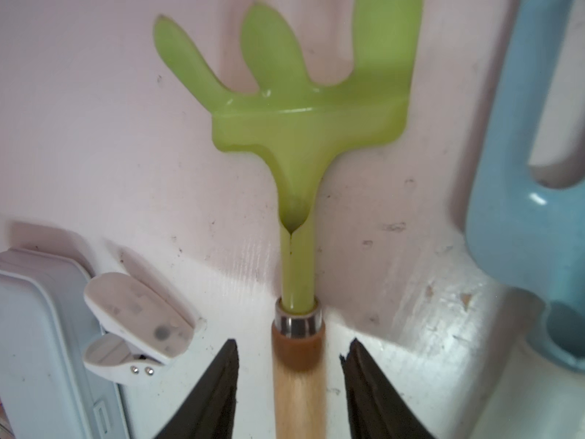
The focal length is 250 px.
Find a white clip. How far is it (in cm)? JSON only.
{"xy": [149, 336], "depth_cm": 12.2}
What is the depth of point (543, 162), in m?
0.07
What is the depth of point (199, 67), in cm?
7.5
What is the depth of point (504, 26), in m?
0.07
